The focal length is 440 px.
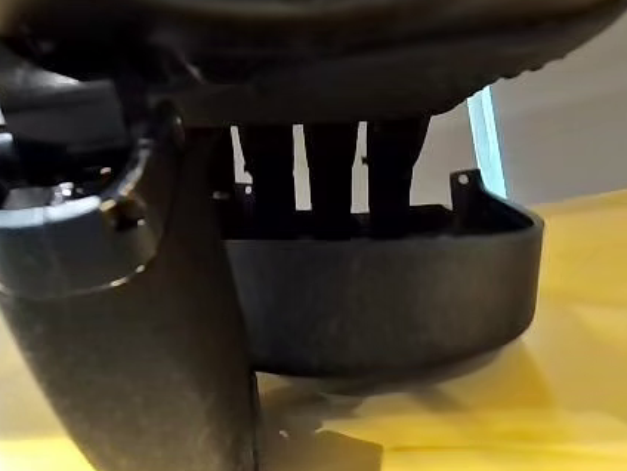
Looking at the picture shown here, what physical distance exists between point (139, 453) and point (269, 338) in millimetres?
46

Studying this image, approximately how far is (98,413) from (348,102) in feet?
0.19

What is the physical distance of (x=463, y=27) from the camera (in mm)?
56

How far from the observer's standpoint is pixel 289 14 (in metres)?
0.05

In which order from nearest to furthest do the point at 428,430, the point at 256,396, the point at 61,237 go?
the point at 61,237
the point at 256,396
the point at 428,430

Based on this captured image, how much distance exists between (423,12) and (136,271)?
45 millimetres

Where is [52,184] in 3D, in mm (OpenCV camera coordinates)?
(-33, -7, 55)

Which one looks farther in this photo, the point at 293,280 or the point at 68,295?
the point at 293,280

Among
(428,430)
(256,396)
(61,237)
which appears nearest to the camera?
(61,237)

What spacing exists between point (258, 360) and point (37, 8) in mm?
86

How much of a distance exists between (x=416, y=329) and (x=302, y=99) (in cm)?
6.3

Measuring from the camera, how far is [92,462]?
6.5 centimetres

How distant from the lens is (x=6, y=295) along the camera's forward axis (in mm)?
48

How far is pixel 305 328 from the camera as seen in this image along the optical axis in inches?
4.07

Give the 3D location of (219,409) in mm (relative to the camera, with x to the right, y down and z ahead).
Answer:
(-14, 26, 64)

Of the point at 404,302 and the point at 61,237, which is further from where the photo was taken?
the point at 404,302

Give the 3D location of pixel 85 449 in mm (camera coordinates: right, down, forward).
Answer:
(-34, 32, 63)

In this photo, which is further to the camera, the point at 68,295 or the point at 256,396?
the point at 256,396

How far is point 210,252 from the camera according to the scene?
0.06 meters

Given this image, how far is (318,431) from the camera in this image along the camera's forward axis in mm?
131

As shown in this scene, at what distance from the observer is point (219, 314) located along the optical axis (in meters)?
0.06

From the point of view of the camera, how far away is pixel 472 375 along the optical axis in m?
0.15

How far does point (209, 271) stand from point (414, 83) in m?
0.04
